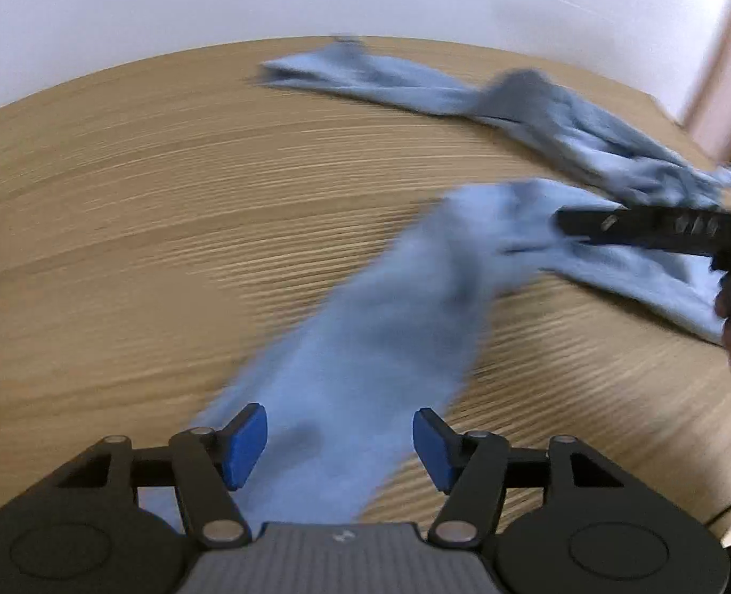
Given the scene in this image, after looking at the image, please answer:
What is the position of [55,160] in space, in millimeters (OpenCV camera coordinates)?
(-351, -158, 328)

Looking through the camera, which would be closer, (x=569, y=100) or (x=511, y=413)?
(x=511, y=413)

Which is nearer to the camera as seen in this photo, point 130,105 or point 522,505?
point 522,505

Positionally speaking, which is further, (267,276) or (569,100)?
(569,100)

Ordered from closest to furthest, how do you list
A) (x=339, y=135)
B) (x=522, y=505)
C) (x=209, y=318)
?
1. (x=522, y=505)
2. (x=209, y=318)
3. (x=339, y=135)

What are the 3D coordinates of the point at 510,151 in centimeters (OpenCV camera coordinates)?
(15.4, -15.3, 37.8)

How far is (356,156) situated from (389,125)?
0.072 m

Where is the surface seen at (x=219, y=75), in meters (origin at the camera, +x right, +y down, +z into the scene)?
(-0.191, -0.297, 0.443)

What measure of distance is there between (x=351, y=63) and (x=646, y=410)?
1.603ft

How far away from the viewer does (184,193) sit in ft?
0.984

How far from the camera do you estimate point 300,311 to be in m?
0.241

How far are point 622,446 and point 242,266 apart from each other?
0.277 meters

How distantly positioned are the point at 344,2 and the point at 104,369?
2.055 feet

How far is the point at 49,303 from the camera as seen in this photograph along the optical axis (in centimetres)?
22.4

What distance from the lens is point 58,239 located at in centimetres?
26.1

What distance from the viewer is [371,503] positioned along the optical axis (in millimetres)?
175

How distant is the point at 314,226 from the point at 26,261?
0.840ft

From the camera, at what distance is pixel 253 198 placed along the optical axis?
0.984 feet

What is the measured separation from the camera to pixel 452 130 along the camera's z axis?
0.389 m

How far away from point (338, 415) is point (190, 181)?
24.0 cm

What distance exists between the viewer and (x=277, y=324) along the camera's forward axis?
23.4cm

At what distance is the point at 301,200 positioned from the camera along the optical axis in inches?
11.89

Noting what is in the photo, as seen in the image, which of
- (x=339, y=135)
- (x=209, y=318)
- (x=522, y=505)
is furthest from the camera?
(x=339, y=135)
